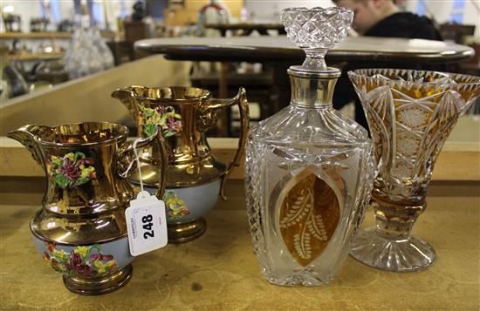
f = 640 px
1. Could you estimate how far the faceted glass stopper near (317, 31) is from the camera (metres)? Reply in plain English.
0.574 m from the camera.
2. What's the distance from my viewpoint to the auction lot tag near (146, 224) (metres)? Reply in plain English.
The depth is 0.599 m.
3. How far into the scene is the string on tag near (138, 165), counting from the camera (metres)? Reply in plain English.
I'd say 0.599 m.
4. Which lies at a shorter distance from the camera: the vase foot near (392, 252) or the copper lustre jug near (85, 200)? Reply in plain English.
The copper lustre jug is closest.
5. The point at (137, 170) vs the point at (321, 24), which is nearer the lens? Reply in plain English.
The point at (321, 24) is the nearer one.
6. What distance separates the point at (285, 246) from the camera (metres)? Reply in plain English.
Close to 0.624 m.
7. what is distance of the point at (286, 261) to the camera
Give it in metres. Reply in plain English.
Roughly 0.631 m from the viewpoint.
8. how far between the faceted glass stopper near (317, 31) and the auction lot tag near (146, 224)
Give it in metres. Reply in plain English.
roughly 0.237 m
